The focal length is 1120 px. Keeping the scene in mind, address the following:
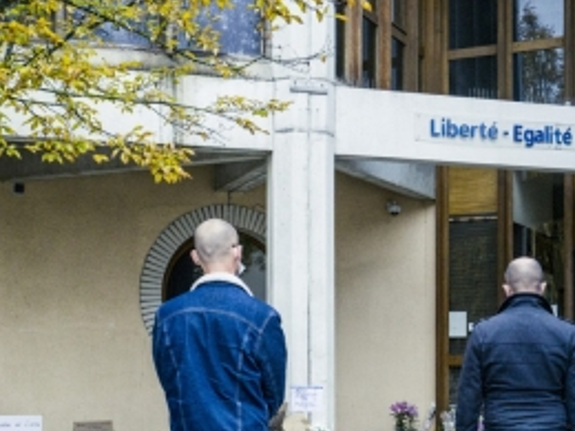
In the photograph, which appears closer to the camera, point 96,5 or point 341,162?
point 96,5

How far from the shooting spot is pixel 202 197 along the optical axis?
36.6ft

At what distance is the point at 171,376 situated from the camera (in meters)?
3.78

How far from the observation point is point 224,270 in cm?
387

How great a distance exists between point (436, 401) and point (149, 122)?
4.75 metres

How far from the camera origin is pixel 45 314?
34.7ft

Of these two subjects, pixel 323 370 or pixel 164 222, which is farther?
pixel 164 222

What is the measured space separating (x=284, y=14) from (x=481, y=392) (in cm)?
194

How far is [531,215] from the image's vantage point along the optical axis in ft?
39.5

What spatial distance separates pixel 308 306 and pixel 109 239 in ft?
9.49

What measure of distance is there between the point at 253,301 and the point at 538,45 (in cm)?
915

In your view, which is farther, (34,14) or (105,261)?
(105,261)

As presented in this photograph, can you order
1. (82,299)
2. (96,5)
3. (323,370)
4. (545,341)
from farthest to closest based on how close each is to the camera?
(82,299), (323,370), (96,5), (545,341)

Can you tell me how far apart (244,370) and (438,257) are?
845cm

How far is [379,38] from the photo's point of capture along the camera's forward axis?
10872mm

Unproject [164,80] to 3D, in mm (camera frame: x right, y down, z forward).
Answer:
(-969, -1057, 8886)

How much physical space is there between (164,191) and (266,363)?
7466 mm

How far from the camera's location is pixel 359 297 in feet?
39.0

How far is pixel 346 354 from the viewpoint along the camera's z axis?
11.8m

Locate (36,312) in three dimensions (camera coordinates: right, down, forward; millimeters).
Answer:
(-2390, 923, 10545)

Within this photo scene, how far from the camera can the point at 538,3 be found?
12399 mm

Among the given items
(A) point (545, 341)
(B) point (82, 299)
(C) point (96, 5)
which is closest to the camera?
(A) point (545, 341)

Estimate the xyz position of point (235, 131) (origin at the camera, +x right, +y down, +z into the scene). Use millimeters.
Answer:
(-414, -661, 8937)
